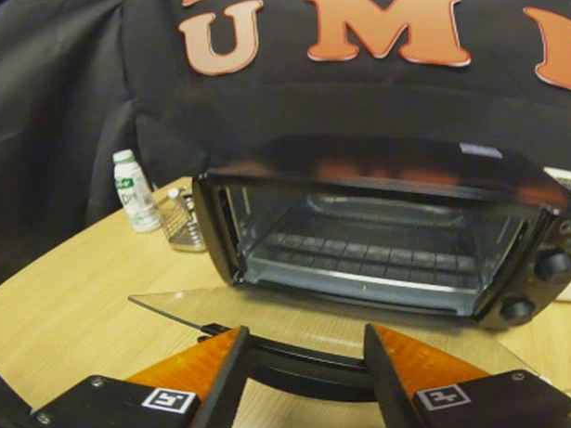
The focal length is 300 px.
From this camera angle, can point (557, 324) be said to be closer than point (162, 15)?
Yes

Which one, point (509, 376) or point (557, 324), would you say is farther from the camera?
point (557, 324)

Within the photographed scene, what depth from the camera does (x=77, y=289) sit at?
43.3 centimetres

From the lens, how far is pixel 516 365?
0.213 metres

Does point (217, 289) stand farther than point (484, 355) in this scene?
Yes

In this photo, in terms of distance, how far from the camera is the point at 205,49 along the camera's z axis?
718 millimetres

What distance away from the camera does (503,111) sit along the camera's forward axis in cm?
48.9

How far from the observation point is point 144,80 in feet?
2.859

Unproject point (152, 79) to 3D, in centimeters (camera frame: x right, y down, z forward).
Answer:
(-45.0, -51.6, 85.5)

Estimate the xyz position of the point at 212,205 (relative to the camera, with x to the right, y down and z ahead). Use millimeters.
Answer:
(-75, -10, 304)

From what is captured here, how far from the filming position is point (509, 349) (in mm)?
237

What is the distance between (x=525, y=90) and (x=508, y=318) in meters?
0.560

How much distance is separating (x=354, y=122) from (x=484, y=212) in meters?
0.530

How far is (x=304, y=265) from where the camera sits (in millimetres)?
359

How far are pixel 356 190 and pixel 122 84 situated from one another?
1.035m

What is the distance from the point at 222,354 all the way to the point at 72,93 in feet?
3.607

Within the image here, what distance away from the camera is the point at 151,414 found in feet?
0.198

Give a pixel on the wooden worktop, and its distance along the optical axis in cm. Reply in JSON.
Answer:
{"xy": [78, 317], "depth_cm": 36.9}
